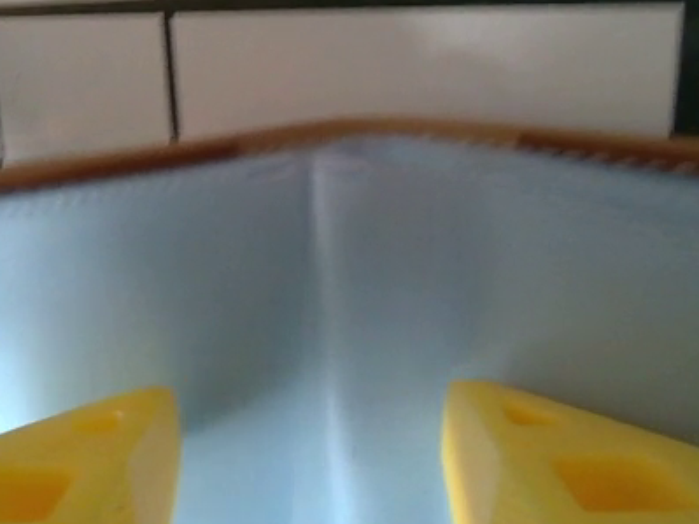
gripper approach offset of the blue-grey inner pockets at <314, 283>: 2.0 centimetres.
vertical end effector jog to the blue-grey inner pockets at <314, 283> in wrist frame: Up: 0.8 centimetres.
